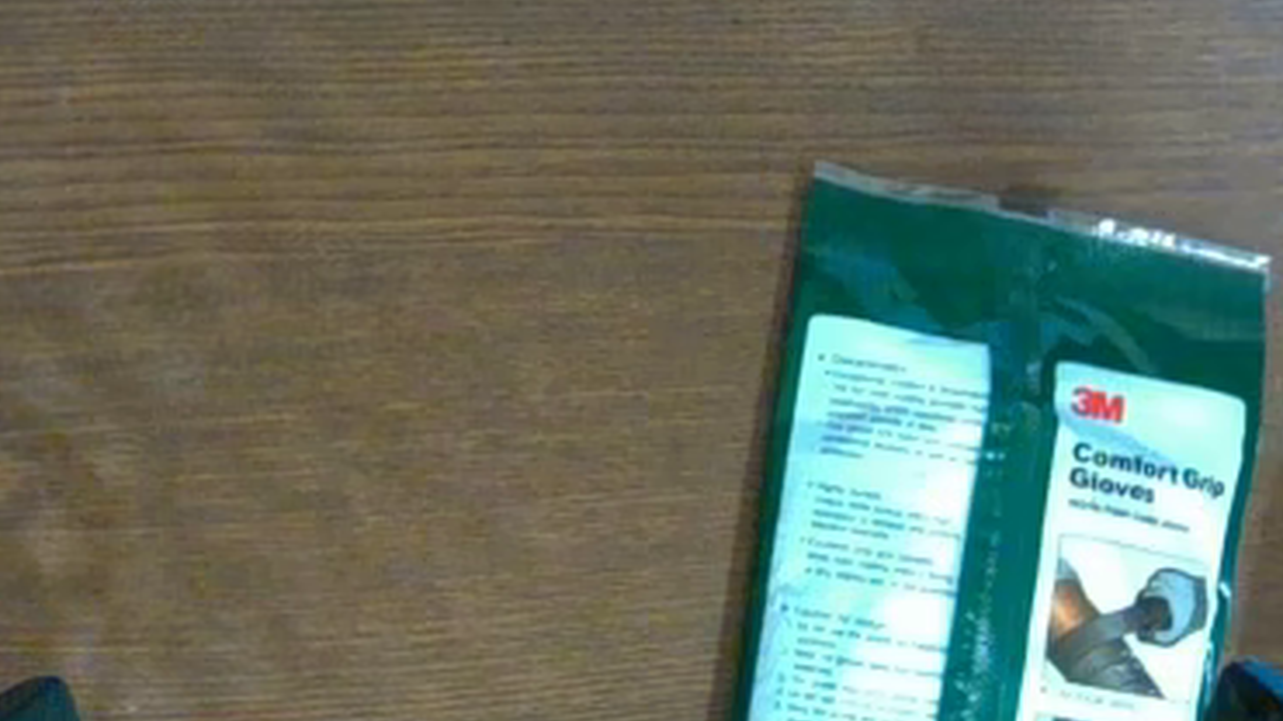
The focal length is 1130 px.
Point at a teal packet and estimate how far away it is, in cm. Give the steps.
Pixel: (1021, 365)
Opposite edges: (758, 561), (1222, 628)
Span in pixels = sqrt((1222 - 758)^2 + (628 - 561)^2) = 469 px
Real span: about 13.0 cm
Distance = focal length * real span / span in pixels = 1130 * 13.0 / 469 = 31.3 cm
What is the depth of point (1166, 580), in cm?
30.8
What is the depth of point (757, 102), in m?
0.334
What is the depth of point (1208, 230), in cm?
34.2
